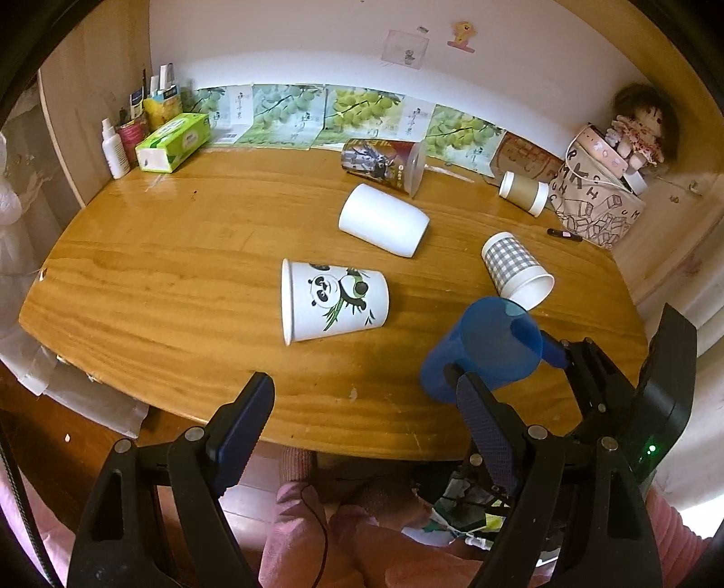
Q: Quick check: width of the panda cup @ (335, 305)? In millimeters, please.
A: Around 56 mm, I'd say.
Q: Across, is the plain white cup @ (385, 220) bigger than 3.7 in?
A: no
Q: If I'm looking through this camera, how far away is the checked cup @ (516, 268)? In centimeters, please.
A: 28.4 cm.
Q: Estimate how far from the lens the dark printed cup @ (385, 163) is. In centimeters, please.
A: Close to 34.3 cm.
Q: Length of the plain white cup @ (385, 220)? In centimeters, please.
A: Somewhere around 9.1 cm.
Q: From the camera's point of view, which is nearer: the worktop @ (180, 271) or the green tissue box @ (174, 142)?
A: The worktop is in front.
